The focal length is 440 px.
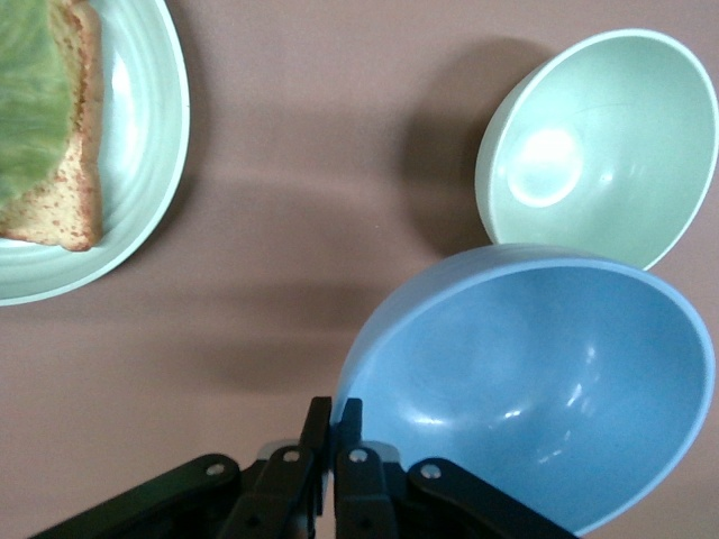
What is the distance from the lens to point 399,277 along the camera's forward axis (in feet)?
0.918

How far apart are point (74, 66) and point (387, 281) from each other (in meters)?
0.191

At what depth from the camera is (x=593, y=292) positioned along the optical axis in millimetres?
163

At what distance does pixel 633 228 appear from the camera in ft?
0.859

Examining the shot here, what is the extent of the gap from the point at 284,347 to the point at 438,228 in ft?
0.406

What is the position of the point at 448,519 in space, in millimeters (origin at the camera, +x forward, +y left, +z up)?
(100, -20, -56)

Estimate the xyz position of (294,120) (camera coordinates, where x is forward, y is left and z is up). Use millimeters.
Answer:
(234, 37, 83)

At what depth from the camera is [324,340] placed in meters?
0.283

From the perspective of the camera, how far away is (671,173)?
24.8cm

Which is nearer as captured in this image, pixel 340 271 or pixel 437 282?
pixel 437 282

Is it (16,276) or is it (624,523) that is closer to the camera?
(16,276)

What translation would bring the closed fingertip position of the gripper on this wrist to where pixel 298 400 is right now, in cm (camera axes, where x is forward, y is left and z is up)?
(13.0, 3.4, -2.3)

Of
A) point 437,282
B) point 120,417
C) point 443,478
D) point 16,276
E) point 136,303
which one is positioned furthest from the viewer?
point 120,417

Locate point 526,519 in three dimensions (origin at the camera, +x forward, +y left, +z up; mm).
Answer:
(93, -35, -53)

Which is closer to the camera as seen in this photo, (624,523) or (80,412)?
(80,412)

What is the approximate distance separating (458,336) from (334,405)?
0.070m

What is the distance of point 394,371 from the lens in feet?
0.610

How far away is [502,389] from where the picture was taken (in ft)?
0.642

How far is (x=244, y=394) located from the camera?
0.284 m

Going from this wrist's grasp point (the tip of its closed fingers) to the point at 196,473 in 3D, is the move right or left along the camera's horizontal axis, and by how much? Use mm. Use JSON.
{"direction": "left", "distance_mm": 32}

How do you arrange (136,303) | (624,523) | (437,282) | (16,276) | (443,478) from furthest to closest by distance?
1. (624,523)
2. (136,303)
3. (16,276)
4. (437,282)
5. (443,478)

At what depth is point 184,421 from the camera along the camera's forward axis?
281mm

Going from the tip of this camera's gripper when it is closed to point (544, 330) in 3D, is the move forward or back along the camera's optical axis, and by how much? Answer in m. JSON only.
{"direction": "forward", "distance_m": 0.019}

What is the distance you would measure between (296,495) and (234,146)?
187 mm

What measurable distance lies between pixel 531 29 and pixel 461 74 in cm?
4.8

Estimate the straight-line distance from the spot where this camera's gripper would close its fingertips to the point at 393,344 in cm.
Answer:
4.4

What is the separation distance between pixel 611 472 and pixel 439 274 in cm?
11.1
